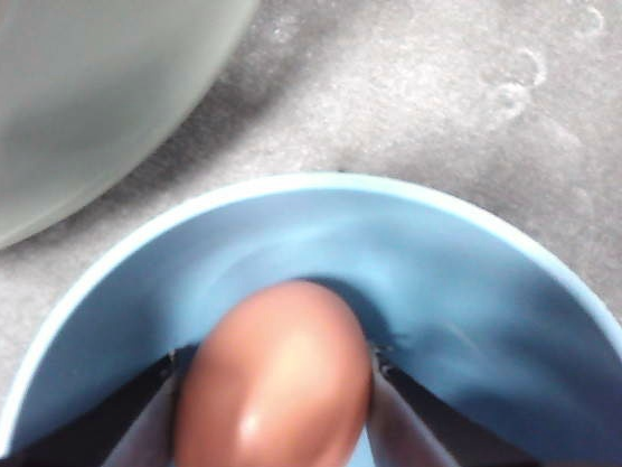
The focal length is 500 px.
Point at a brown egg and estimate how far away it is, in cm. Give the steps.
Pixel: (272, 408)
Edge pixels: (190, 368), (353, 446)
Apparent size = √((353 - 190)² + (446 - 368)²) = 181 px
Physical size ≈ 4.0 cm
Distance from the camera = focal length × physical size / apparent size = 500 × 4.0 / 181 = 11.0 cm
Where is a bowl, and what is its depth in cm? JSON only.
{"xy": [483, 316], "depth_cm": 11.3}
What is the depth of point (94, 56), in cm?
11.5
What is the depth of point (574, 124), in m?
0.15
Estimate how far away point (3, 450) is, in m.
0.08
